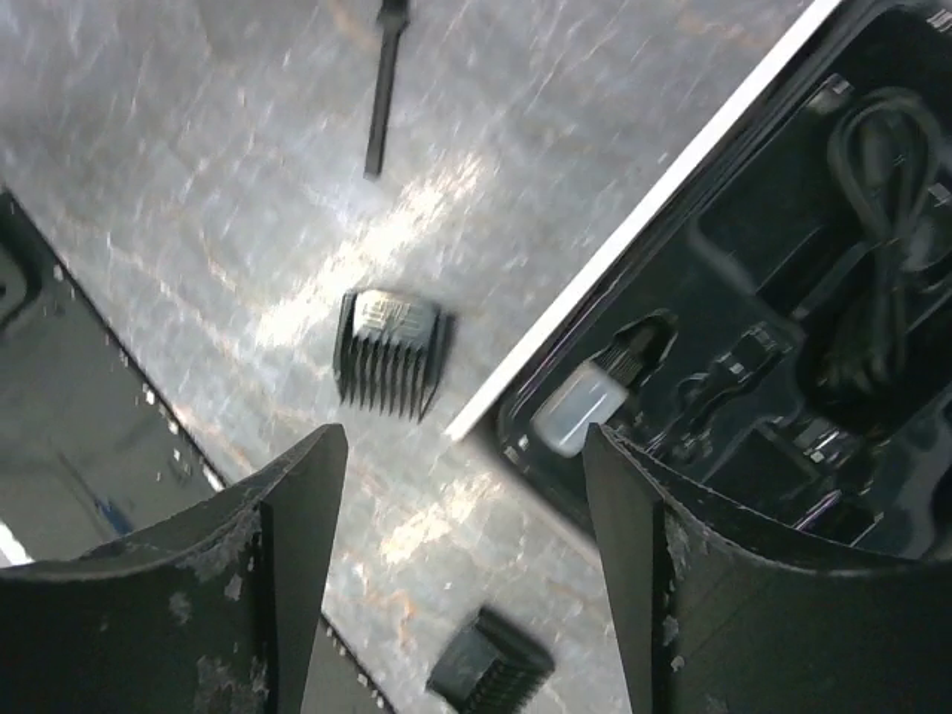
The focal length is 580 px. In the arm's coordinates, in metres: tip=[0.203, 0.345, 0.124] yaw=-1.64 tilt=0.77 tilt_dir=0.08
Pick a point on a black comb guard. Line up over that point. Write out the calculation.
Black comb guard: pixel (391, 335)
Where the gripper would land: (487, 402)
Offset right in the image ~ -0.047 m
Offset up in the image ~ 0.019 m
Image right, in the arm's axes = (cos(yaw), sin(yaw)) = (cos(-1.64), sin(-1.64)) = (-0.069, -0.998)
Image up, in the arm's axes = (-sin(yaw), cos(yaw)) = (0.998, -0.069)
Move = offset right * image right + offset up * image up = -0.047 * (-0.069, -0.998) + 0.019 * (0.998, -0.069) = (0.022, 0.046) m
Goal = tip + move = (0.203, 0.345) + (0.022, 0.046) = (0.225, 0.391) m
Distance to move = sqrt(0.022**2 + 0.046**2) = 0.051 m
Lined up already (within 0.02 m)? 0.051 >= 0.02, so no
